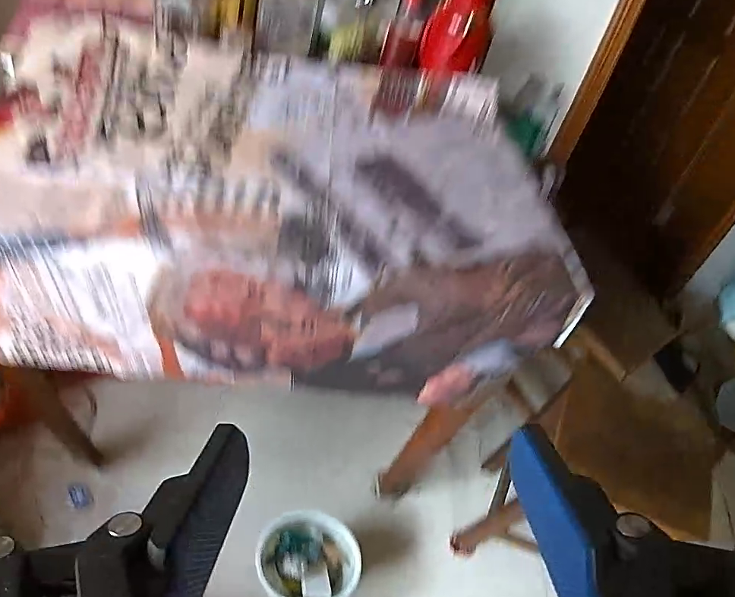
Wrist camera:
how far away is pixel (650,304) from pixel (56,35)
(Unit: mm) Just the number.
1188

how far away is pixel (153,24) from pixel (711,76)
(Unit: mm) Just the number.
1744

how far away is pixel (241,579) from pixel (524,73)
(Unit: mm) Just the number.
1255

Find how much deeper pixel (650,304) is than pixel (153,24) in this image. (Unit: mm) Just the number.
336

